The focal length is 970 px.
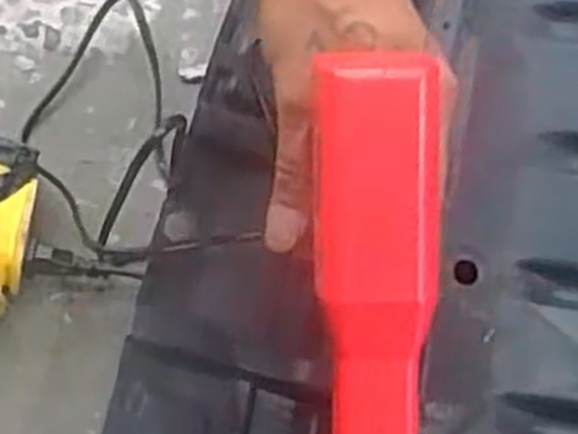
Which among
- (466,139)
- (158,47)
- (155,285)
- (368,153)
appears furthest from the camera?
(158,47)

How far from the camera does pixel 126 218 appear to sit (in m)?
0.520

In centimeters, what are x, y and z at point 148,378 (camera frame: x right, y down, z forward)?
(-6.6, 7.6, 45.0)

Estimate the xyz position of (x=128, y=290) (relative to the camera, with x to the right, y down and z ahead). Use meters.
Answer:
(-0.084, 0.038, 0.504)

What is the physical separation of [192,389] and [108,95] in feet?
0.600

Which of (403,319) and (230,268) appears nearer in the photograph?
(403,319)

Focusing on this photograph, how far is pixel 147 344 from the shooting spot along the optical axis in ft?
1.484

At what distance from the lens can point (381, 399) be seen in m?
0.359

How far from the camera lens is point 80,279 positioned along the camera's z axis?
0.499 meters

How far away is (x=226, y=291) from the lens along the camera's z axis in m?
0.469

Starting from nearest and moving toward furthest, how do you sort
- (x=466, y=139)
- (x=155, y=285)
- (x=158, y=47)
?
(x=155, y=285) → (x=466, y=139) → (x=158, y=47)

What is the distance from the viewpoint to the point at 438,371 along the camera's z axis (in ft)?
1.530

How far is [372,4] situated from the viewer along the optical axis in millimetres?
383

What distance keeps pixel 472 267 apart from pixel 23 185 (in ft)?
0.738

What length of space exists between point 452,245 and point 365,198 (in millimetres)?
152

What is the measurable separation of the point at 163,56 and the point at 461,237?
7.87 inches

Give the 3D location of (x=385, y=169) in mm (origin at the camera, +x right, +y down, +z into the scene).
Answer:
(34, -17, 345)

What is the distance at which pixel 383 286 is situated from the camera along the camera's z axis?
0.347m

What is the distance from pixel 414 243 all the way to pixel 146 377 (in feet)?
0.543

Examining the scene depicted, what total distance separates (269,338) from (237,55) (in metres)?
0.148

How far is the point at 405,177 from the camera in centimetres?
34.5

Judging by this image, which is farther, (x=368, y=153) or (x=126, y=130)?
(x=126, y=130)

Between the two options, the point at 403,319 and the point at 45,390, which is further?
the point at 45,390
